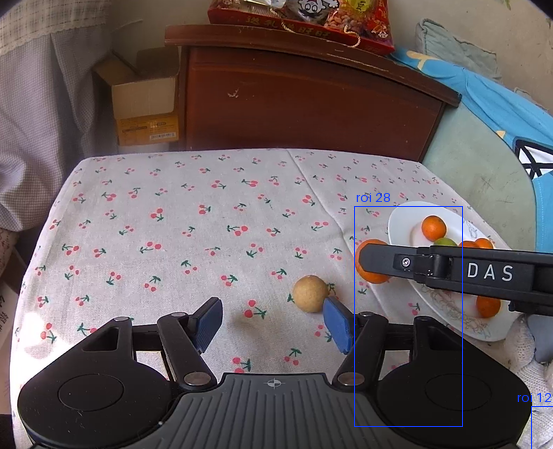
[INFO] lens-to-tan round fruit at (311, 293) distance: 0.174 meters
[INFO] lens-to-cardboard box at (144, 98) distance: 0.388 meters
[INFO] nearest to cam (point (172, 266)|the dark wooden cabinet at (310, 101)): point (172, 266)
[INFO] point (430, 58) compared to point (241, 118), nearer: point (241, 118)
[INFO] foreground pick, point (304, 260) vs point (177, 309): point (177, 309)
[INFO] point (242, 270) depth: 0.202 meters
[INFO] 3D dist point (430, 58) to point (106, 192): 0.644 meters
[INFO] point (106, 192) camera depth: 0.237 meters
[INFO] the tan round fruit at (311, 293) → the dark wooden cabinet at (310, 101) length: 0.282 meters
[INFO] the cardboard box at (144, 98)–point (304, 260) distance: 0.402 meters
